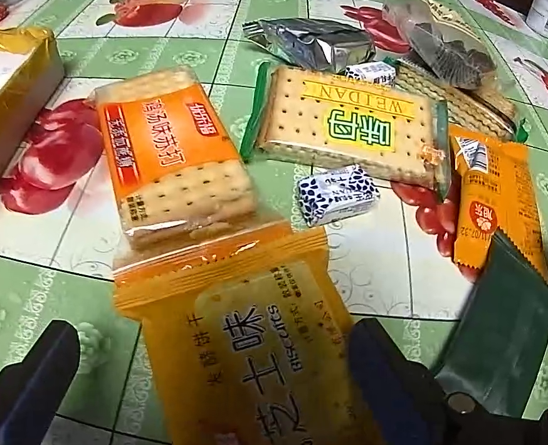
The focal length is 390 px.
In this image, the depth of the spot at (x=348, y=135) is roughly 176 mm.
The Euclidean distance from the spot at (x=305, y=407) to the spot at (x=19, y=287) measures 122 mm.
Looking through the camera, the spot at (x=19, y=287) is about 134 mm away.
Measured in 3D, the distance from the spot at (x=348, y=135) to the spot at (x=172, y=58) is 138 mm.
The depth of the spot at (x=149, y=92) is 181 mm.
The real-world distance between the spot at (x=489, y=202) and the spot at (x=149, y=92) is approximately 181 mm.
